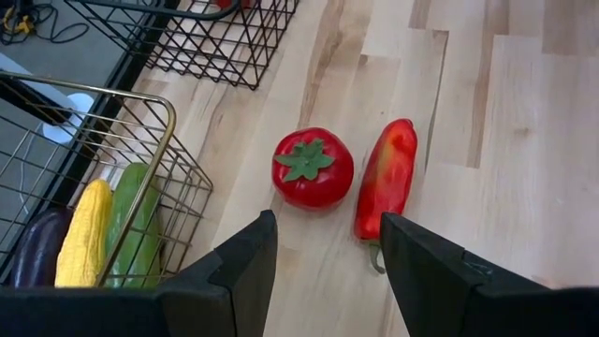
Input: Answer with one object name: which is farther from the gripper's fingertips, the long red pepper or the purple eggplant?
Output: purple eggplant
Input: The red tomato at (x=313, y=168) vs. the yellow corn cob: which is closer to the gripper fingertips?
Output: red tomato
